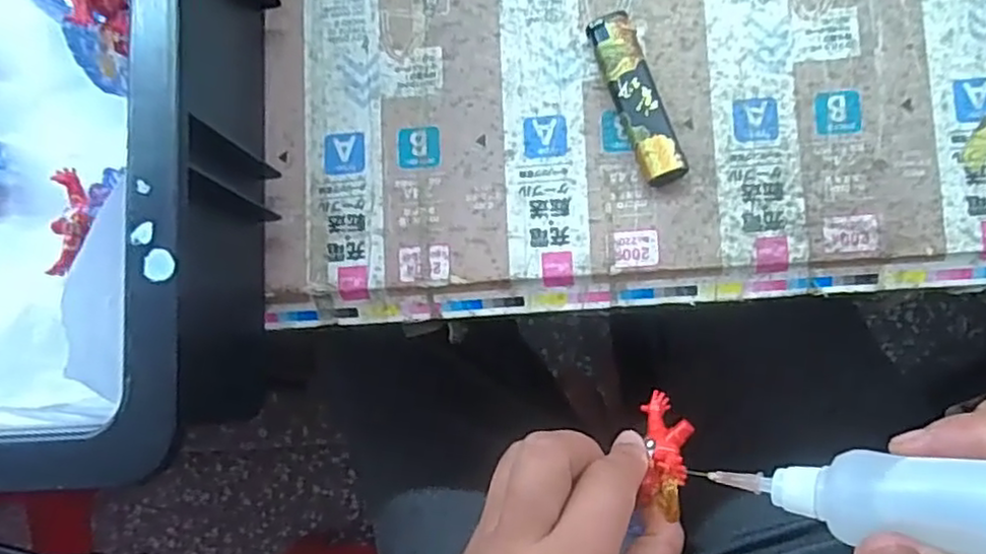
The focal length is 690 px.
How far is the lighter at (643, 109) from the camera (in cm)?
31.1
